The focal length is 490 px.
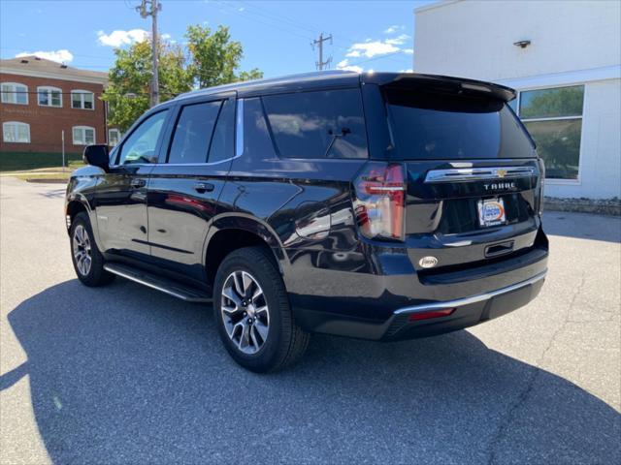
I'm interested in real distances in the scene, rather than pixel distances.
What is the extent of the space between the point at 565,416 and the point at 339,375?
1430 mm

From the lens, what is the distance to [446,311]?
2.78 m

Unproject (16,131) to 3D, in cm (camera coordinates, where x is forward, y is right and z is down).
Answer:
(4322, -2606, -897)

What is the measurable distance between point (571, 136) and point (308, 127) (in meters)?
13.3

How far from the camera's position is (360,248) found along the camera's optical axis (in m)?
2.71

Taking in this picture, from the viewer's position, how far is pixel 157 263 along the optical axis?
4.43m

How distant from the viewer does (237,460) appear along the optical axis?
2.51 metres

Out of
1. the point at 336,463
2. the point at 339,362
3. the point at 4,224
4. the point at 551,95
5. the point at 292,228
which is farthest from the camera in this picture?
the point at 551,95

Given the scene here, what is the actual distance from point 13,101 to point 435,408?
162ft

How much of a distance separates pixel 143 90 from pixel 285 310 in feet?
116

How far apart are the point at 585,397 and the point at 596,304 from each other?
230 cm

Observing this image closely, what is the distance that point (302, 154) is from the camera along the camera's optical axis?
3.13 meters

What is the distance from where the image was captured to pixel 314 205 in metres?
2.91

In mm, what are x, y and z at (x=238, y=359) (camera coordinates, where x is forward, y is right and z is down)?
(3533, -523, 923)

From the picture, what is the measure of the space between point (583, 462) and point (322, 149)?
2205 mm

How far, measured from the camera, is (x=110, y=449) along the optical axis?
8.55ft

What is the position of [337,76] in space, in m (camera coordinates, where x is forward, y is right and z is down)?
(3.06, 0.17, -0.98)

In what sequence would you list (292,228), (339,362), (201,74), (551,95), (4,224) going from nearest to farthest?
(292,228), (339,362), (4,224), (551,95), (201,74)

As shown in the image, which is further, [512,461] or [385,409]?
[385,409]

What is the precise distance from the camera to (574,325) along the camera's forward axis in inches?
175

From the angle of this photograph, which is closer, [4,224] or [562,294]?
[562,294]

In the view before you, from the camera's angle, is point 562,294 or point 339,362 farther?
point 562,294

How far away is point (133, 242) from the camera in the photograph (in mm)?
4715
